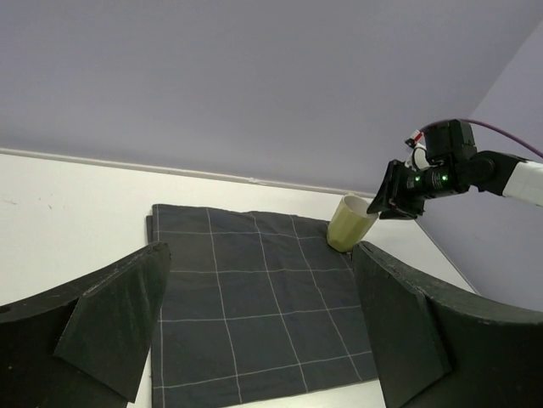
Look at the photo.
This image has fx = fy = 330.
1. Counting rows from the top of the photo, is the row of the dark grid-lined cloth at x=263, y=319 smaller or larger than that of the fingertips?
larger
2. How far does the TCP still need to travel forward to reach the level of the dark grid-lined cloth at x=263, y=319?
~4.5 inches
